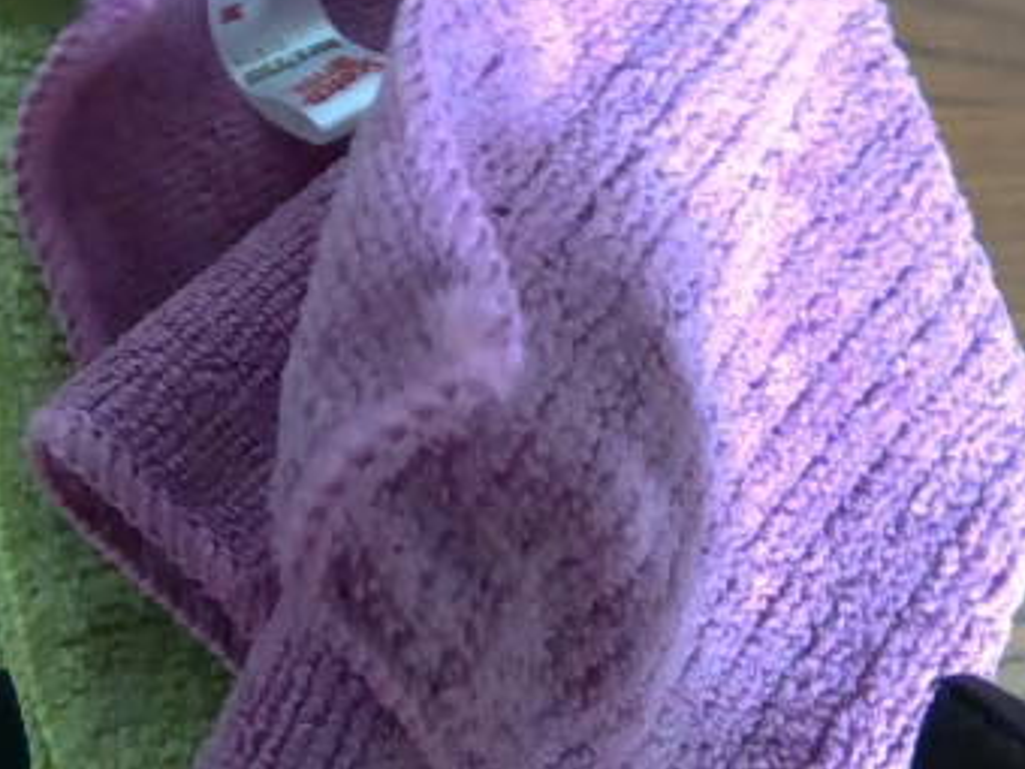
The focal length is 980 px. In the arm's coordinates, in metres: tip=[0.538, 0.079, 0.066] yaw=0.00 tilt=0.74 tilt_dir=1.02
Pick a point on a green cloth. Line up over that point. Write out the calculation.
Green cloth: at (122, 686)
Spot straight below the gripper: (449, 722)
Offset right in the picture ~ -0.026 m
Offset up in the picture ~ -0.001 m
Picture right, in the arm's axes = (cos(yaw), sin(yaw)) = (cos(0.00), sin(0.00)) = (1.000, 0.000)
Picture up, in the arm's axes = (-sin(yaw), cos(yaw)) = (0.000, 1.000)
Move = offset right * picture right + offset up * picture up = -0.026 * (1.000, 0.000) + (-0.001) * (0.000, 1.000) = (-0.026, -0.001) m
New position = tip + move = (0.538, 0.079) + (-0.026, -0.001) = (0.512, 0.078) m
Length of the move = sqrt((-0.026)**2 + (-0.001)**2) = 0.026 m
Lined up before the move (within 0.02 m)? 0.026 >= 0.02, so no
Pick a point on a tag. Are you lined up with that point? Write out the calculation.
Tag: at (302, 70)
Spot straight below the gripper: (449, 722)
Offset right in the picture ~ -0.007 m
Offset up in the picture ~ 0.083 m
Picture right, in the arm's axes = (cos(yaw), sin(yaw)) = (cos(0.00), sin(0.00)) = (1.000, 0.000)
Picture up, in the arm's axes = (-sin(yaw), cos(yaw)) = (0.000, 1.000)
Move = offset right * picture right + offset up * picture up = -0.007 * (1.000, 0.000) + 0.083 * (0.000, 1.000) = (-0.007, 0.083) m
New position = tip + move = (0.538, 0.079) + (-0.007, 0.083) = (0.531, 0.162) m
Length of the move = sqrt((-0.007)**2 + 0.083**2) = 0.083 m
Lined up (within 0.02 m)? 0.083 >= 0.02, so no
